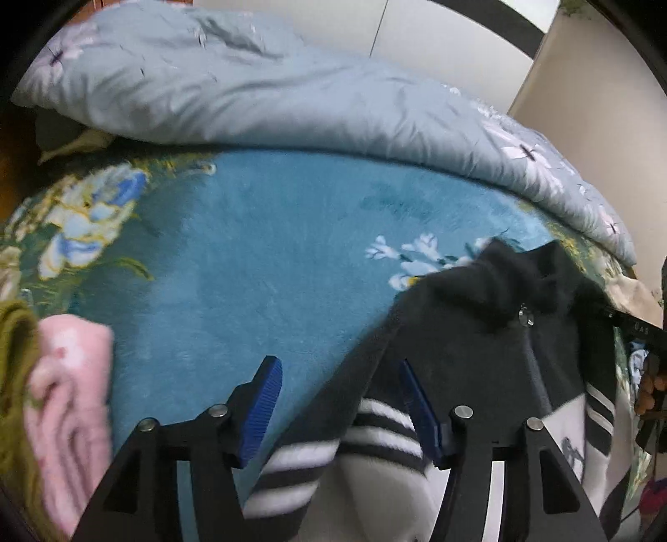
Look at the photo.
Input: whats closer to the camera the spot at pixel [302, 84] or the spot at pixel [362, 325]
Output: spot at pixel [362, 325]
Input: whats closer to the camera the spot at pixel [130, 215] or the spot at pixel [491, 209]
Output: spot at pixel [130, 215]
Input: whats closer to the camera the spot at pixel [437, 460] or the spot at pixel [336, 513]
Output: spot at pixel [437, 460]
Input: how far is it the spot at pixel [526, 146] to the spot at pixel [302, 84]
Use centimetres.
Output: 47.8
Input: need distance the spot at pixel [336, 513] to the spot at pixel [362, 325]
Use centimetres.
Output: 13.6
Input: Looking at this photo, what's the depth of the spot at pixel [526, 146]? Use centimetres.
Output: 37.3
